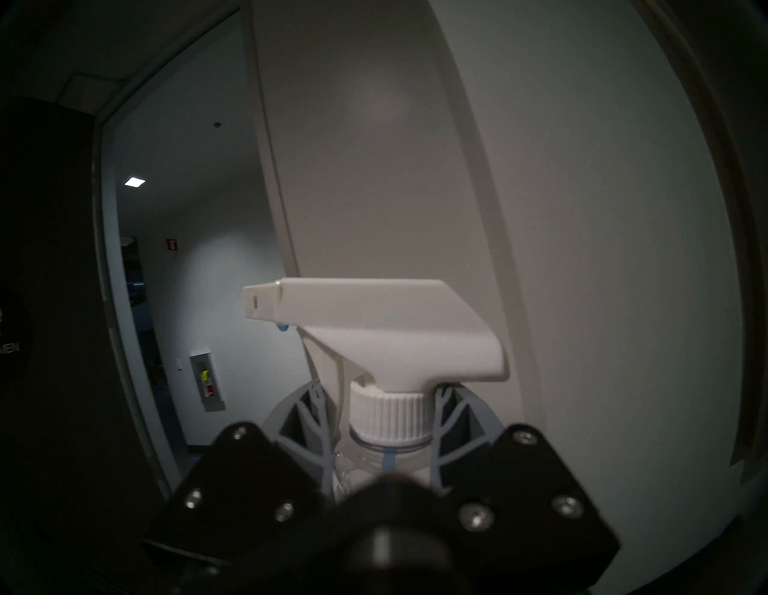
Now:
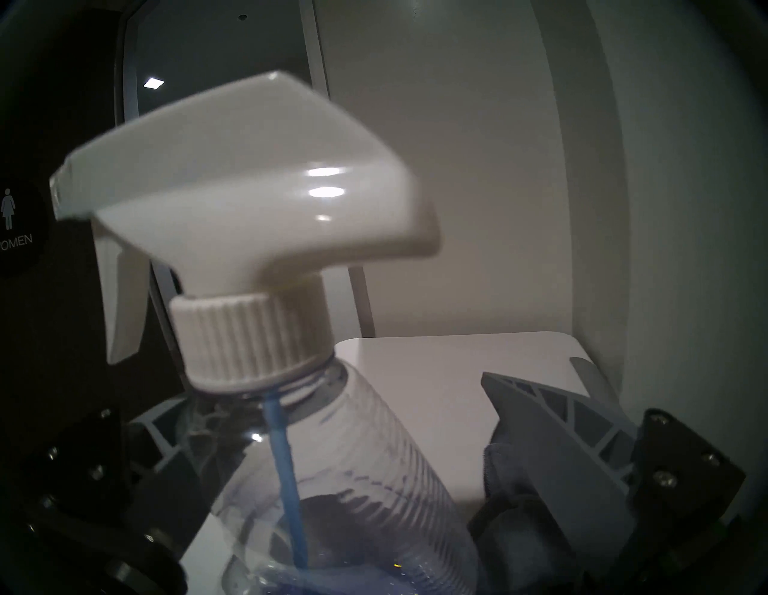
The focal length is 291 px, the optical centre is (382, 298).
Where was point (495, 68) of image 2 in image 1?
[428, 205]
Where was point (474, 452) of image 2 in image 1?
hidden
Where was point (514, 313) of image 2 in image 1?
hidden
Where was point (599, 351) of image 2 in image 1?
hidden
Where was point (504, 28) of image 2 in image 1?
[434, 166]
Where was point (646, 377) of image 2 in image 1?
hidden
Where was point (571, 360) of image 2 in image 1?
hidden
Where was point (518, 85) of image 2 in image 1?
[449, 219]
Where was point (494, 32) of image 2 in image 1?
[425, 171]
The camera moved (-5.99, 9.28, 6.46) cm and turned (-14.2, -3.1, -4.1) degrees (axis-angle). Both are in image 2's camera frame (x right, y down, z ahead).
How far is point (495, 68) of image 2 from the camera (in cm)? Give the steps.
In image 1: (428, 205)
Lens distortion: too large to triangulate
Depth ≈ 47.2 cm
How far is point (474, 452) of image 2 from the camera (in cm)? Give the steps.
In image 1: hidden, so can't triangulate
Depth ≈ 28.9 cm
